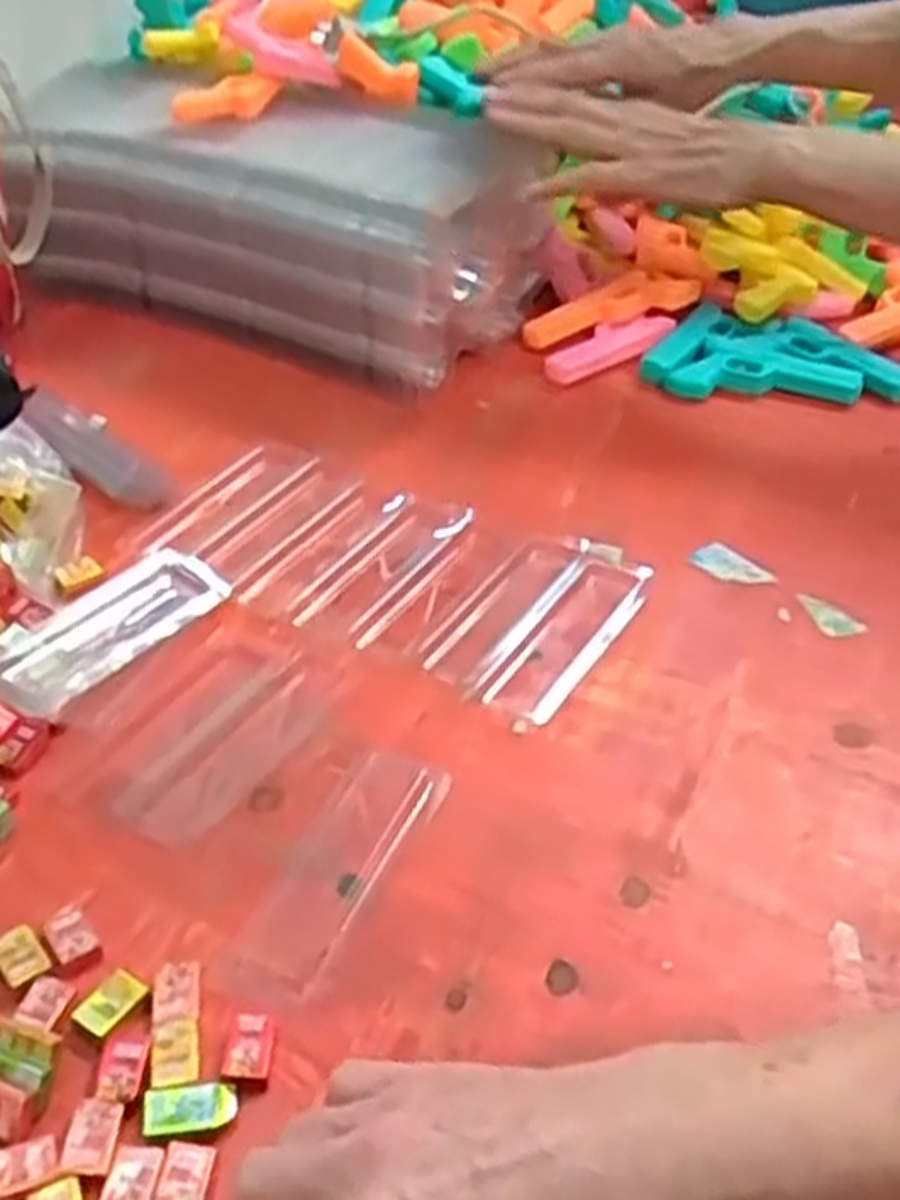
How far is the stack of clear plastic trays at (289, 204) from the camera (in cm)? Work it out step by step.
Edge pixels: (28, 117), (539, 254)
Real span ≈ 38.8 cm
Span in the image = √((539 − 28)² + (254 − 117)²) = 529 px
Focal length ≈ 1210 px
Distance from the camera = focal length × real span / span in the image = 1210 × 38.8 / 529 = 88.7 cm
